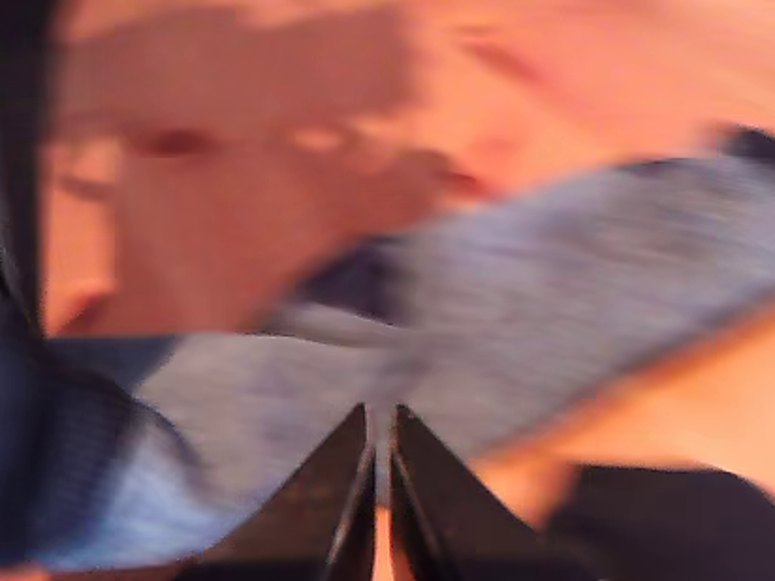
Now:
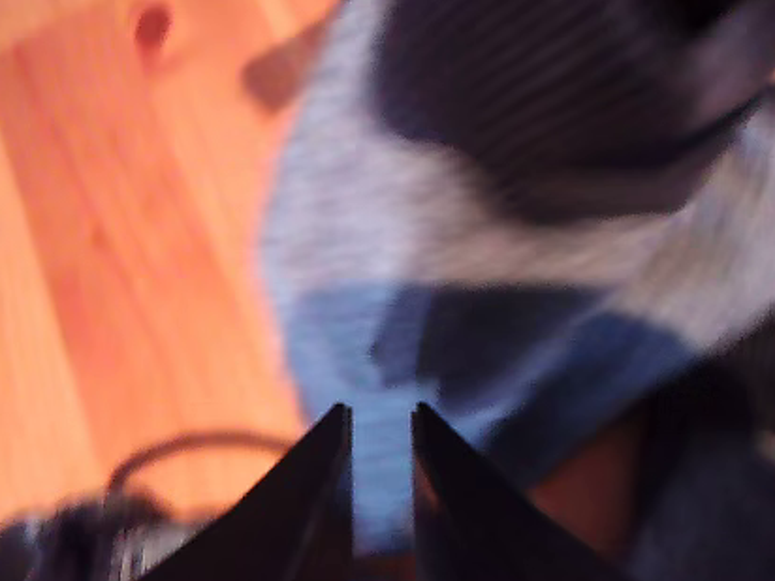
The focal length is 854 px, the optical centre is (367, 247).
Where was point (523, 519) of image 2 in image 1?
on the gripper
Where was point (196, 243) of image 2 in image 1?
hidden
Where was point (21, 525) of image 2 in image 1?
out of view
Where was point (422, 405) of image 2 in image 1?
on the gripper
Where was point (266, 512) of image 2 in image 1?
on the gripper
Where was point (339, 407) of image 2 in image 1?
on the gripper
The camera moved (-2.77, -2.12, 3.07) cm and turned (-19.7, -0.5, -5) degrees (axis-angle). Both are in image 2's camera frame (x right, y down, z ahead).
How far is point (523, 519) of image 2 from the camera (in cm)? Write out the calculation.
Match in image 1: it moves with the camera, so can't triangulate
Depth ≈ 9.3 cm
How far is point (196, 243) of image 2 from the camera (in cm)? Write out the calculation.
Match in image 1: hidden, so can't triangulate
Depth ≈ 22.9 cm
